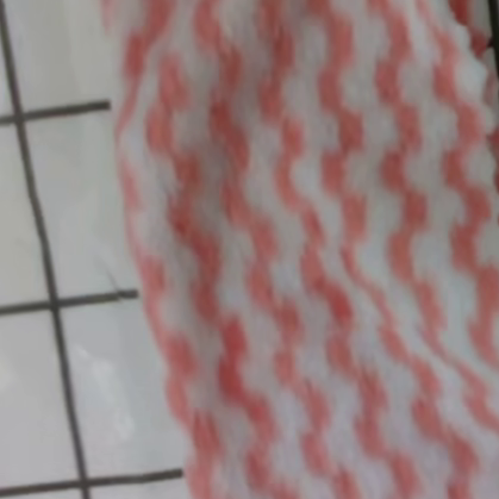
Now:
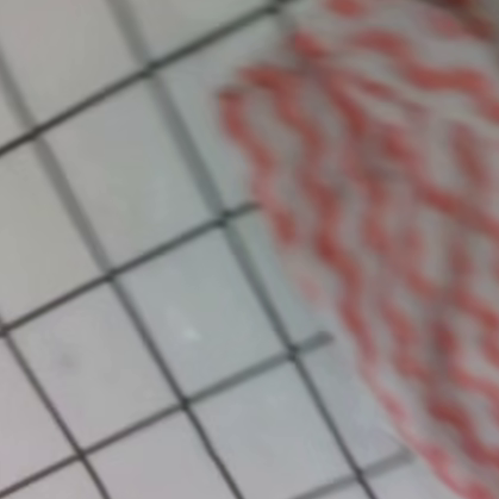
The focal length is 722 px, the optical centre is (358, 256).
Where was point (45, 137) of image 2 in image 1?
out of view
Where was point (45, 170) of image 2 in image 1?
out of view
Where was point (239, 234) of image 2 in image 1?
out of view
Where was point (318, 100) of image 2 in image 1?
out of view
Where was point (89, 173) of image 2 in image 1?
out of view
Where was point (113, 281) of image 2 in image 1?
out of view
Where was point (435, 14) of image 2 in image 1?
out of view
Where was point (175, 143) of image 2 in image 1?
out of view
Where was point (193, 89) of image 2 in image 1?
out of view
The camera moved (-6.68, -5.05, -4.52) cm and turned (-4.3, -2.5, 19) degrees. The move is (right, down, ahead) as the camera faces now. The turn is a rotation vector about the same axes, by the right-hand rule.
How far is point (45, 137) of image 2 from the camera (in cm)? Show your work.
Same point in image 1: out of view, so can't triangulate
Estimated depth ~ 21.8 cm
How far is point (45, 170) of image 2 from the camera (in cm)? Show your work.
Same point in image 1: out of view, so can't triangulate
Estimated depth ~ 22.1 cm
